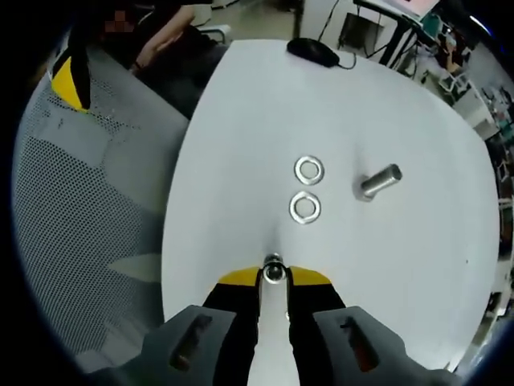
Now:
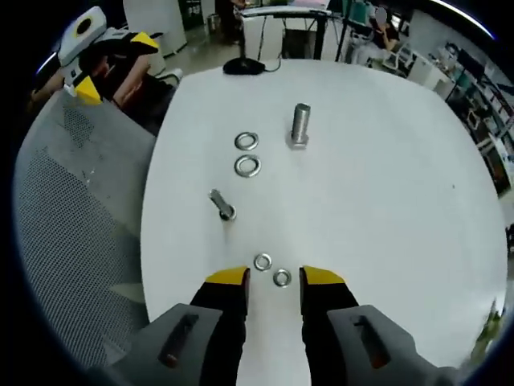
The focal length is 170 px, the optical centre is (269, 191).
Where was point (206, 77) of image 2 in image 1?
[263, 50]
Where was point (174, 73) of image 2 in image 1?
[221, 29]
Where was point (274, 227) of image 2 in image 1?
hidden
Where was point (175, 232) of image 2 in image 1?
[205, 264]
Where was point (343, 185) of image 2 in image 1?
[388, 252]
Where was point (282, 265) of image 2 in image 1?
hidden
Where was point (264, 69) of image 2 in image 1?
[337, 63]
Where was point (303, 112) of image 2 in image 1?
[394, 178]
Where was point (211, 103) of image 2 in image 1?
[269, 91]
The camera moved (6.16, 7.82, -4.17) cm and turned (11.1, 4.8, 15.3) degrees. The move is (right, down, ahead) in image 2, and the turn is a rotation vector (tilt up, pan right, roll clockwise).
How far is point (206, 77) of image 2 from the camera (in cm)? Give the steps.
Match in image 1: (263, 50)
Lens distortion: too large to triangulate
Depth by eye ≈ 35.7 cm
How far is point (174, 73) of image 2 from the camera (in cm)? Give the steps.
Match in image 1: (221, 29)
Lens distortion: too large to triangulate
Depth by eye ≈ 68.4 cm
